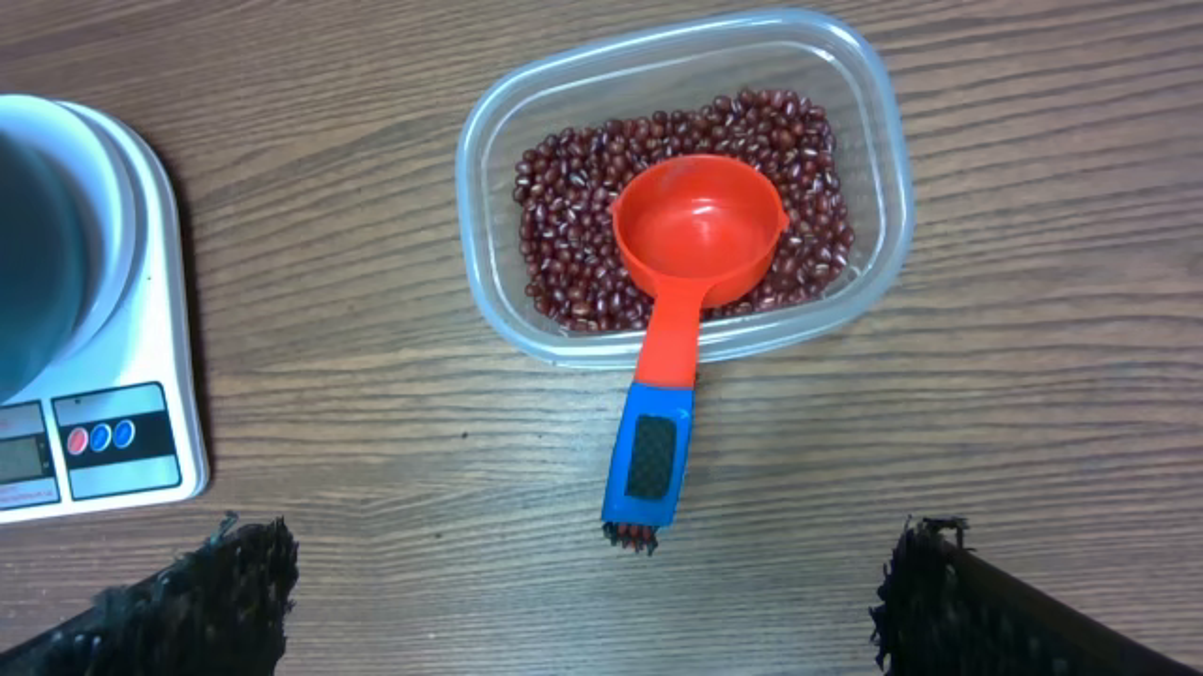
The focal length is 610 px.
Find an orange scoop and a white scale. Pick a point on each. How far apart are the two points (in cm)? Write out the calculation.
Orange scoop: pixel (700, 215), depth ≈ 25.8 cm
White scale: pixel (102, 444), depth ≈ 31.4 cm
Gap in the image plane ≈ 31.9 cm
Depth gap = 31.4 − 25.8 = 5.6 cm
Distance = √(gap in the image plane² + depth gap²) = √(31.9² + 5.6²) = 32.4 cm
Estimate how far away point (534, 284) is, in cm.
26.0
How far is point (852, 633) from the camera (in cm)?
26.5
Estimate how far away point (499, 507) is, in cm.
29.6
